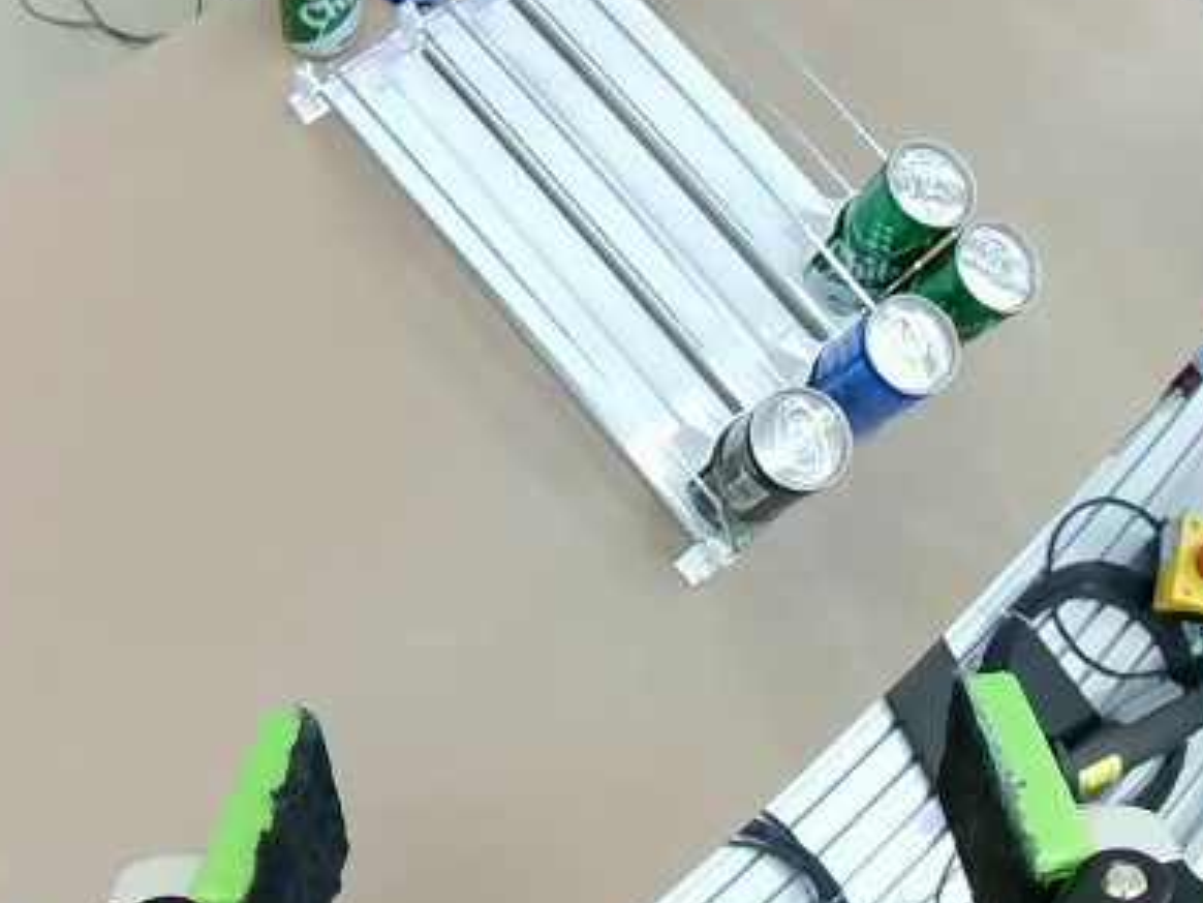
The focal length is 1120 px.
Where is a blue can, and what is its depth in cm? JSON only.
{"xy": [897, 358], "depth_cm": 53.2}
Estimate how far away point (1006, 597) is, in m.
0.820
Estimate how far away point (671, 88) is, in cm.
70.7
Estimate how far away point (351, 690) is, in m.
0.588
